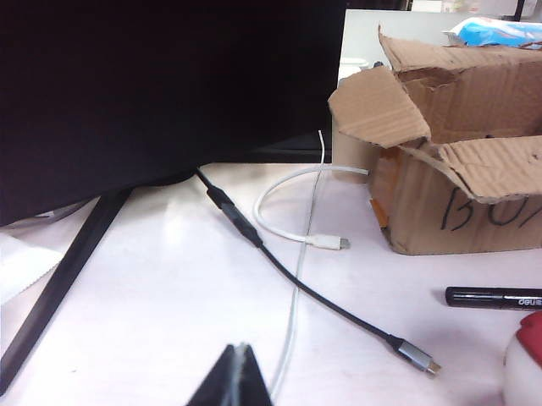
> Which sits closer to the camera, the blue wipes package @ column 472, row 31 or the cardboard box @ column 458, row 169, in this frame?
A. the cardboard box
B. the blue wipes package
A
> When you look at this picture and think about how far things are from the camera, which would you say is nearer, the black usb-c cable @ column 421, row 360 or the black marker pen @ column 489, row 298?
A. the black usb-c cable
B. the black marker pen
A
